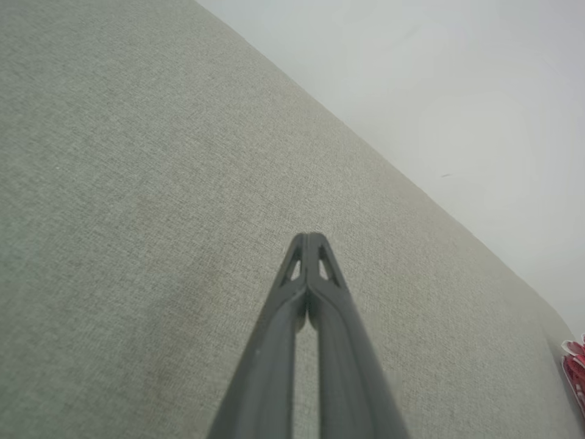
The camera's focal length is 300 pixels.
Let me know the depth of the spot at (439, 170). 59.9 centimetres
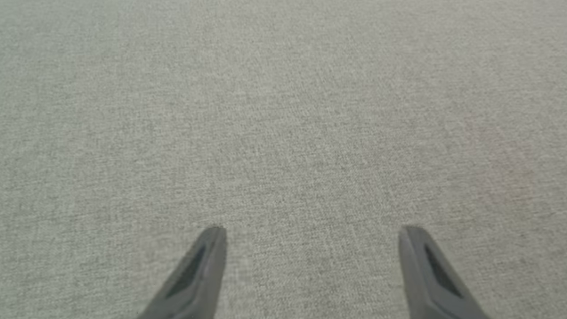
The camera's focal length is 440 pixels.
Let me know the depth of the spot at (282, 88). 23.3 centimetres
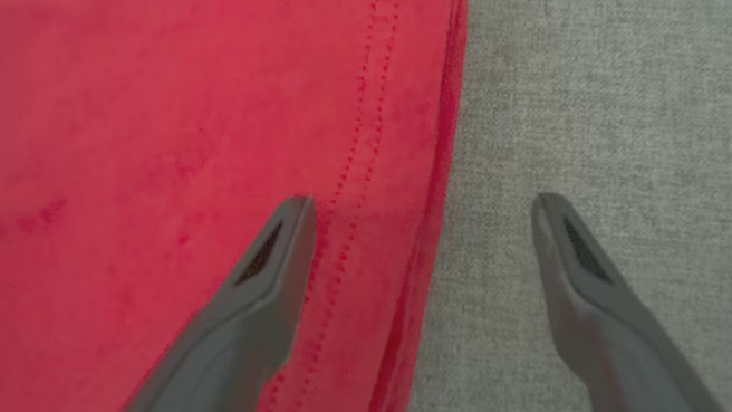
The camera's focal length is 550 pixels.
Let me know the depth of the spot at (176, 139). 12.3 centimetres
